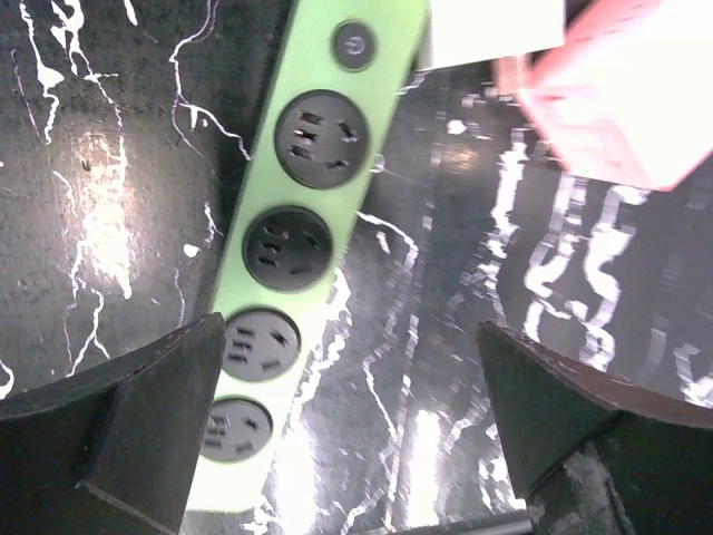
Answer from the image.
Query: Which side should the gripper move toward to increase its distance from the pink block at (619, 103)?
Result: Left
Query: Please determine whether the green power strip exceeds 9 cm in straight-line distance from the gripper's fingertips. Write 1 for yes and 0 for no.
Result: 1
Query: Relative to the pink block at (619, 103), is the green power strip up or down in the image?
Result: Down
